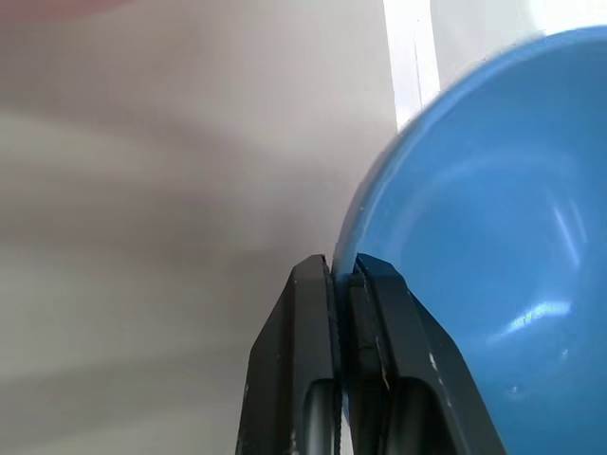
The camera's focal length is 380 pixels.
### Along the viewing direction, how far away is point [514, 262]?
13.2cm

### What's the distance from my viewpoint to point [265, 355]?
6.5cm

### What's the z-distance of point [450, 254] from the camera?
12.6cm

